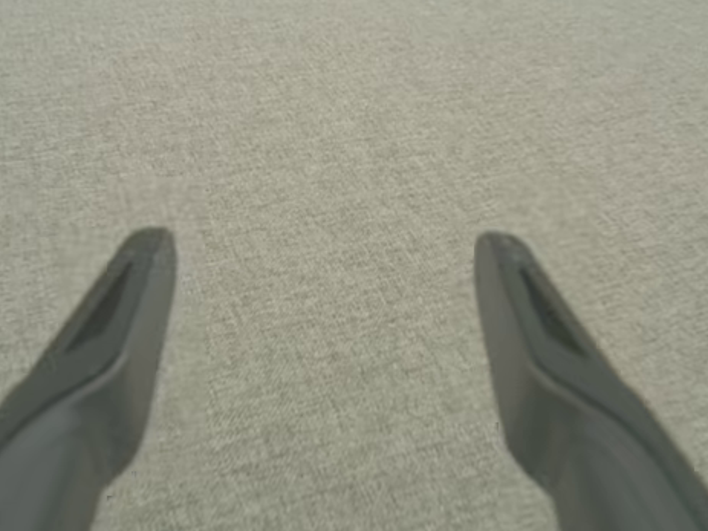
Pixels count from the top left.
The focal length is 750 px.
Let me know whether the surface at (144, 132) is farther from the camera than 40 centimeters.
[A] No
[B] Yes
[A]
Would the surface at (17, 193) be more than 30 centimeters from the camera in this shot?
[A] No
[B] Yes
[A]
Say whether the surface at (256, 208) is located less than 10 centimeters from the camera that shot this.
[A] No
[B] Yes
[A]
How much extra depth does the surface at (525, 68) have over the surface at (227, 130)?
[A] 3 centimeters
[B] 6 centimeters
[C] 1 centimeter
[B]
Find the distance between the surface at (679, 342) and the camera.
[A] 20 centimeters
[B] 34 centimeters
[A]
